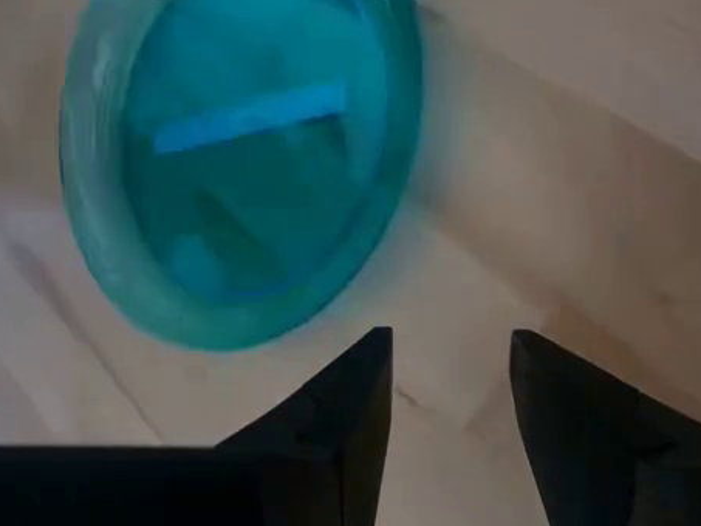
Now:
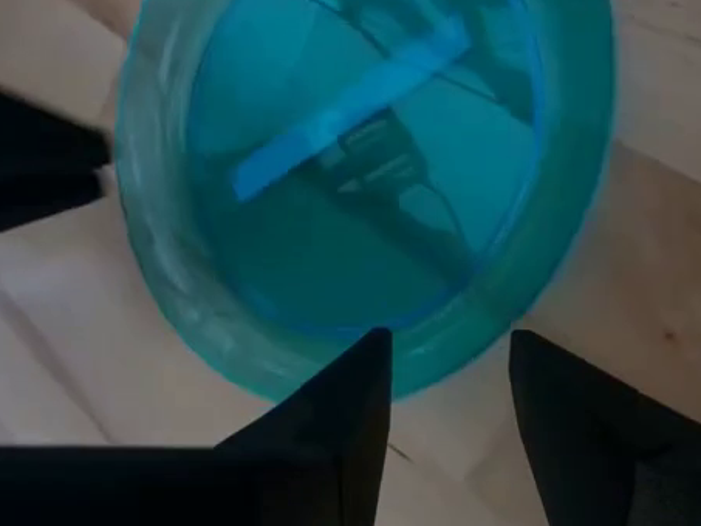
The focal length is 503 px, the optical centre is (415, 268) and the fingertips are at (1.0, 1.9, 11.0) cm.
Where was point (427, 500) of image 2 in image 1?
[429, 441]
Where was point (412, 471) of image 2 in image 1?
[416, 414]
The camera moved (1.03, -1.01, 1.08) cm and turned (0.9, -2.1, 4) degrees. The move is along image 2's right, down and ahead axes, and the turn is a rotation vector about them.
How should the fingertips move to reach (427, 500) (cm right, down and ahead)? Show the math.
Same point in image 1: (429, 441)
Lens distortion: small
Corrected for the turn = (429, 441) rotated by (-0.9, 2.1, -4) degrees = (460, 448)
Disparity in y = 448 - 500 = -52 px
Pixels from centre = 448 - 268 = 180 px
Depth = (focal length × move down - pixels from centre × move ahead) / disparity = (503 × (-1.01) - 180 × 1.08) / (-52) = (-508.03 - 194.4) / (-52) = -702.43 / (-52) = 13.5 cm
Right of the camera = (x - centre x) × depth / focal length = (427 - 415) × 13.5 / 503 = 0.3 cm
Down from the camera = (y - centre y) × depth / focal length = (500 - 268) × 13.5 / 503 = 6.2 cm
From the fingertips = (right, down, depth) - fingertips = (0.3, 6.2, 13.5) - (1.0, 1.9, 11.0) = (-0.7, 4.3, 2.5) cm
Between the fingers? no
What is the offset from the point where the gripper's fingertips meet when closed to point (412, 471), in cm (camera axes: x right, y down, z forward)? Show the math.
Same point in image 1: (416, 414)
Lens distortion: small
Corrected for the turn = (416, 414) rotated by (-0.9, 2.1, -4) degrees = (445, 422)
Disparity in y = 422 - 471 = -49 px
Pixels from centre = 422 - 268 = 154 px
Depth = (focal length × move down - pixels from centre × move ahead) / disparity = (503 × (-1.01) - 154 × 1.08) / (-49) = (-508.03 - 166.32) / (-49) = -674.35 / (-49) = 13.8 cm
Right of the camera = (x - centre x) × depth / focal length = (412 - 415) × 13.8 / 503 = -0.1 cm
Down from the camera = (y - centre y) × depth / focal length = (471 - 268) × 13.8 / 503 = 5.6 cm
From the fingertips = (right, down, depth) - fingertips = (-0.1, 5.6, 13.8) - (1.0, 1.9, 11.0) = (-1.1, 3.7, 2.8) cm
Between the fingers? no
